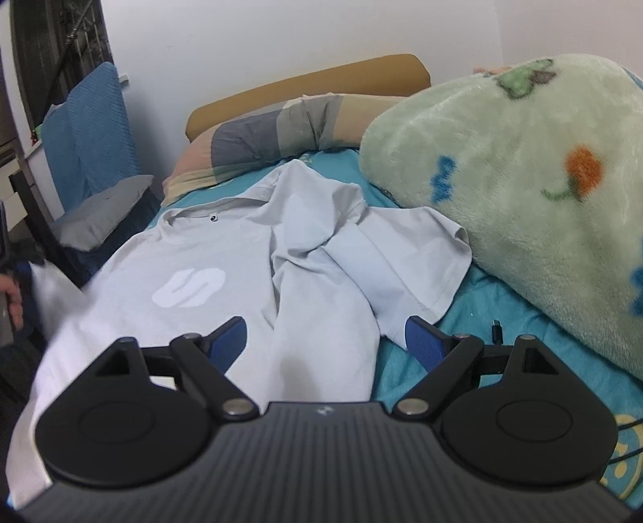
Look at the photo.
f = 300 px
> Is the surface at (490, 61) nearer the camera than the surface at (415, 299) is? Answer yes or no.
no
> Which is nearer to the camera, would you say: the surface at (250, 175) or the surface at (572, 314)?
the surface at (572, 314)
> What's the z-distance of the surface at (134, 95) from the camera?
93.3cm
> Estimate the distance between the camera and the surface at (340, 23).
81.3cm
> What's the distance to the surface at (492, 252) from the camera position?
25.0cm
